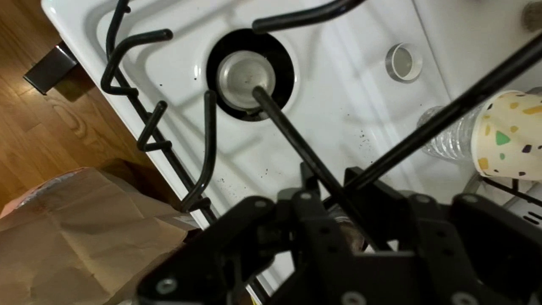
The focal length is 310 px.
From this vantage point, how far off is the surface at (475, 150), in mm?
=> 302 millimetres.
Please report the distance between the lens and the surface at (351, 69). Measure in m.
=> Approximately 0.385 metres.
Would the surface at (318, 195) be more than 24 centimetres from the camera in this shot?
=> No.
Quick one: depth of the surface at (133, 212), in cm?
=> It's roughly 50.1 centimetres from the lens.
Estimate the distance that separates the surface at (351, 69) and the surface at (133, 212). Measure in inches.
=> The distance is about 15.6 inches.
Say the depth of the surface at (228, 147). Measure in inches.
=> 13.9 inches, roughly.
